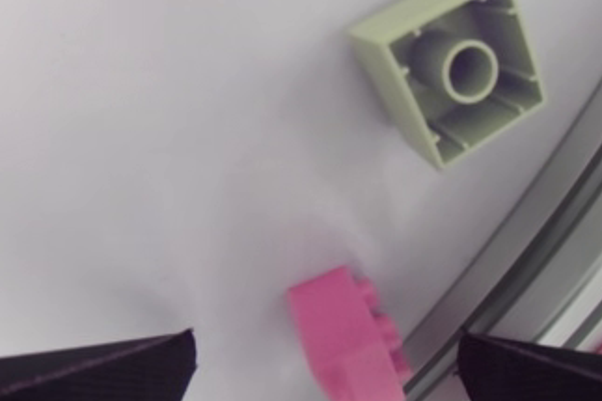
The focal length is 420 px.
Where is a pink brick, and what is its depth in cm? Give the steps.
Position in the image: (347, 344)
Opposite edges: (307, 365), (392, 322)
Span in pixels = √((392 − 307)² + (365 − 322)²) = 95 px
Physical span ≈ 2.4 cm
Distance from the camera = focal length × physical span ÷ span in pixels = 420 × 2.4 ÷ 95 = 10.6 cm
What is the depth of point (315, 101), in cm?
9.4
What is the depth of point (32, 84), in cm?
7.3
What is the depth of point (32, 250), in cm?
9.3
